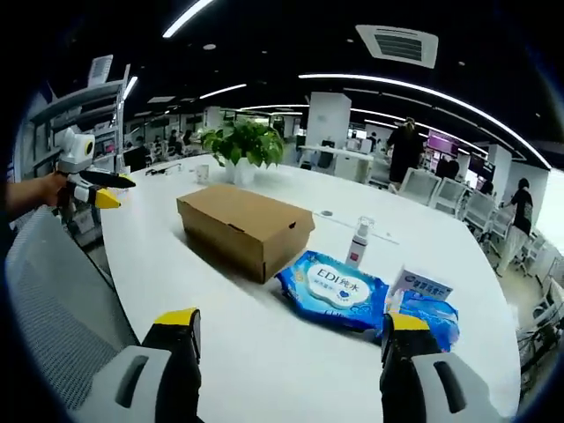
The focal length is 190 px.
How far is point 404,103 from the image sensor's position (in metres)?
3.985

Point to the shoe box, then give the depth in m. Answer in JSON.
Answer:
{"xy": [242, 226], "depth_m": 0.303}

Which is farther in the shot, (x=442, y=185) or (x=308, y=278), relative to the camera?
(x=442, y=185)

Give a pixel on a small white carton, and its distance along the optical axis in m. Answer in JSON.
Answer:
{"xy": [419, 286], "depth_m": 0.265}

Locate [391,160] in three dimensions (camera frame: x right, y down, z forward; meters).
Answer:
(1.512, -0.984, 2.378)

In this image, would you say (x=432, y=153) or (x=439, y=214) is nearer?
(x=439, y=214)

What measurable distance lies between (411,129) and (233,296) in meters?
2.946

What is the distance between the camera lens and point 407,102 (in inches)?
149.30

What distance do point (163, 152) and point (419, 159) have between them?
6.417 metres

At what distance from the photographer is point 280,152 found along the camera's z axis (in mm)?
838

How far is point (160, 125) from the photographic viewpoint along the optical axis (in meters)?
4.515

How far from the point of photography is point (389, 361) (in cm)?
6.0

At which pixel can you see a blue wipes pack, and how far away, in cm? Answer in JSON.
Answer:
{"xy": [333, 289], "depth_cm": 27.5}

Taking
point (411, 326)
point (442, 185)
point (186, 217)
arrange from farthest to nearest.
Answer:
point (442, 185)
point (186, 217)
point (411, 326)

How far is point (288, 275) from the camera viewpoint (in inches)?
11.32

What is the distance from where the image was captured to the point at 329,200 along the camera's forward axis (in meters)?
0.724

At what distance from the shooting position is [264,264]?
0.298 metres

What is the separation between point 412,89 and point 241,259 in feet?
17.491

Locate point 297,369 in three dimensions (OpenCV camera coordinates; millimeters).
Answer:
(8, 180, 184)

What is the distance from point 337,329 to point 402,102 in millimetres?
6342
